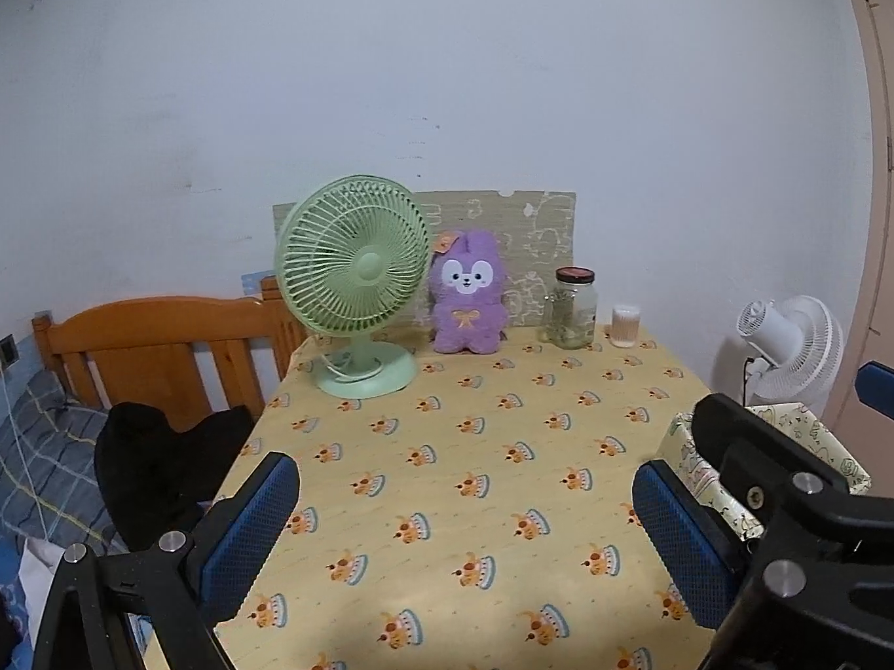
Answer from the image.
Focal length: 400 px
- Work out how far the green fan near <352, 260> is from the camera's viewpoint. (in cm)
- 47.2 centimetres.
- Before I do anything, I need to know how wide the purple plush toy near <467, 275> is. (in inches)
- 4.8 inches.
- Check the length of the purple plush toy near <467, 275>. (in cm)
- 21.9 centimetres.
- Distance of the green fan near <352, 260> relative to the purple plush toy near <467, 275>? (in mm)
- 273 millimetres.
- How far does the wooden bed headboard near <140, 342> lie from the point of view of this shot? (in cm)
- 75.1 centimetres.
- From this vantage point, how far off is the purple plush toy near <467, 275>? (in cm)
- 70.3 centimetres.
